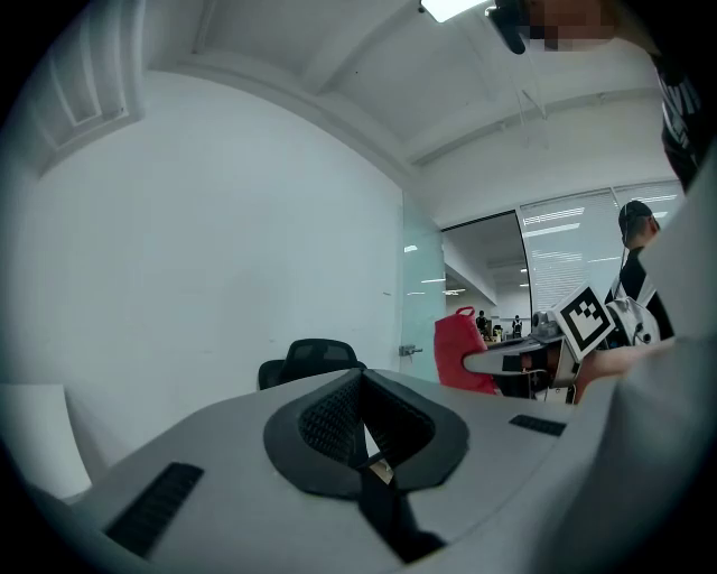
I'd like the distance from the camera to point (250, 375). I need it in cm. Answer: 62.6 centimetres
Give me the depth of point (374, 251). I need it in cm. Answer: 123.5 centimetres
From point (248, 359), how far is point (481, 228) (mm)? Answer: 4428 millimetres
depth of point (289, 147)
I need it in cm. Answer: 85.3 centimetres
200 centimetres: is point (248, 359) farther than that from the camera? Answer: no
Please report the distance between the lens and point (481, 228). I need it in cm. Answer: 319.9 centimetres
